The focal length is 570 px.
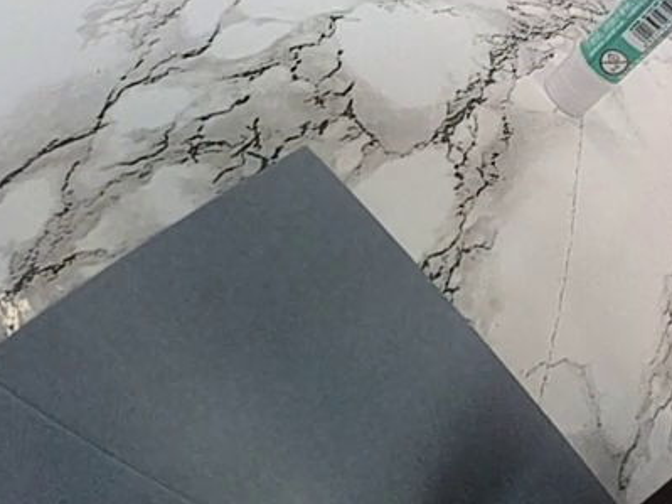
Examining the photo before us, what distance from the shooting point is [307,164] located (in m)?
0.139

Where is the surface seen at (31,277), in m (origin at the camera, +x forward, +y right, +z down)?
(0.103, -0.061, 0.004)

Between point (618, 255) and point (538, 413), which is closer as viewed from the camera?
point (538, 413)

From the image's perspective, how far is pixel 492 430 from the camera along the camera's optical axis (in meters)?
0.123

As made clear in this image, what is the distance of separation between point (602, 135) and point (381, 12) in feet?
0.310

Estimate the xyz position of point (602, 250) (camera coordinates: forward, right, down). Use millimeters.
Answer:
(168, 85, -1)

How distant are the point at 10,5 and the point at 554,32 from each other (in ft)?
0.677

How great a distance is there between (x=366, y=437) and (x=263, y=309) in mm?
34

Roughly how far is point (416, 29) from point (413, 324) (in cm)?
10.7

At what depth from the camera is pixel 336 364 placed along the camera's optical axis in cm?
11.7

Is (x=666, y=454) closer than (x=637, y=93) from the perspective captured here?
Yes

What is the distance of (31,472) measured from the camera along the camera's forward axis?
8.6 centimetres

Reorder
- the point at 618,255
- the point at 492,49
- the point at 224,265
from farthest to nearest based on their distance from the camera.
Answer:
the point at 492,49, the point at 618,255, the point at 224,265

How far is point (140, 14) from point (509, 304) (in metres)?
0.127

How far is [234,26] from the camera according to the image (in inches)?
6.03

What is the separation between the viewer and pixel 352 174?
14.3 cm

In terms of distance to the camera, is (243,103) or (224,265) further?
(243,103)

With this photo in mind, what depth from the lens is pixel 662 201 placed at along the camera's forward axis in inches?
7.74

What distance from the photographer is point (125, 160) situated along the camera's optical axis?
122 mm

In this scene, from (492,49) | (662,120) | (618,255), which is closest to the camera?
(618,255)

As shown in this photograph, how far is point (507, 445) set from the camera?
0.404 feet

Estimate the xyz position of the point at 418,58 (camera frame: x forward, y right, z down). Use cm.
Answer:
(17.6, 2.7, -6.2)

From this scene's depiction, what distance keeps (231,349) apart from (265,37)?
92mm
